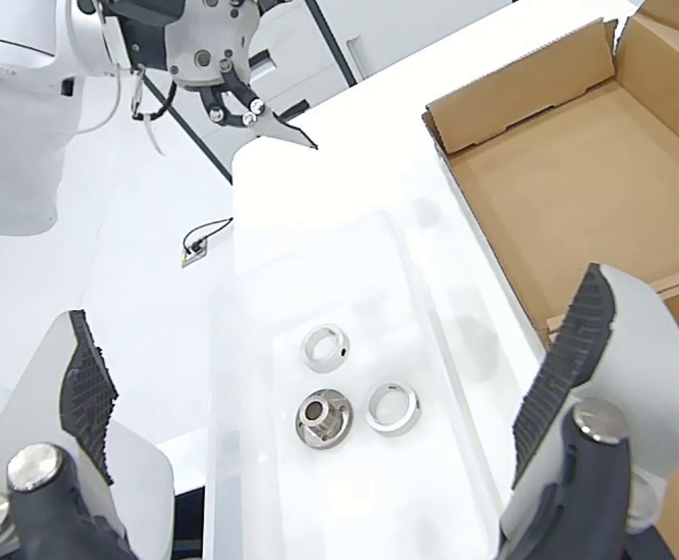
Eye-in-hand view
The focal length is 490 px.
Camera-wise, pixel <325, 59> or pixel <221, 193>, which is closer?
Pixel <325, 59>, it seems.
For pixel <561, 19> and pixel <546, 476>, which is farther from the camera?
Pixel <561, 19> sits farther back.
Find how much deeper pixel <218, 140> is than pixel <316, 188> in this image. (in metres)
By about 0.449 m.
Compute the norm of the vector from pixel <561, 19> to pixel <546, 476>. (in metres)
That's roughly 0.730 m.
